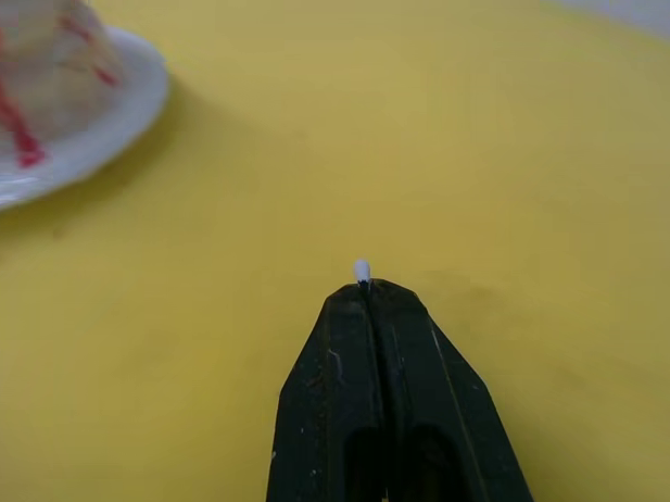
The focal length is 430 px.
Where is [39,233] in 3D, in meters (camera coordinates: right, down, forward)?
(-0.097, -0.006, 0.136)

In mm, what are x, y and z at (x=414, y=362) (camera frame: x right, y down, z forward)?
(13, 18, 67)

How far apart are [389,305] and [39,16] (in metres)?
0.13

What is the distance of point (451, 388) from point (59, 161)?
0.440ft

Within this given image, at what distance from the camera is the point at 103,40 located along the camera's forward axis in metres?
0.15

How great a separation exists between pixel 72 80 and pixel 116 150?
25 mm

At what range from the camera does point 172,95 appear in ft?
0.59

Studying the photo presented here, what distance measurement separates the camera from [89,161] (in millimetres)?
133

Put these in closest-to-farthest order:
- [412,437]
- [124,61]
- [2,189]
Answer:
[412,437]
[2,189]
[124,61]

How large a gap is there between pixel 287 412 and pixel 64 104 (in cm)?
12.6

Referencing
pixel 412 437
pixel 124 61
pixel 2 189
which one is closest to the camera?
pixel 412 437

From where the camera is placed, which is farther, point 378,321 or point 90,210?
point 90,210

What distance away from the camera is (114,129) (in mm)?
137

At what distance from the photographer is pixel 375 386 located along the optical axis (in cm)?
6.4

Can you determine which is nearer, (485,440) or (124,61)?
(485,440)

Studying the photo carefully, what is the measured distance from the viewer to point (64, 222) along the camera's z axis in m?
0.14

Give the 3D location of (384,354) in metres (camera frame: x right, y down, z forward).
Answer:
(0.008, 0.017, 0.070)

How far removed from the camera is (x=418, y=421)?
58 millimetres

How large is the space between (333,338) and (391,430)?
0.058ft

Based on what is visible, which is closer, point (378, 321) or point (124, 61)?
point (378, 321)

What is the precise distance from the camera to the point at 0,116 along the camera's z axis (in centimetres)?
12.1

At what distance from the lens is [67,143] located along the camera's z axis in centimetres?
13.1
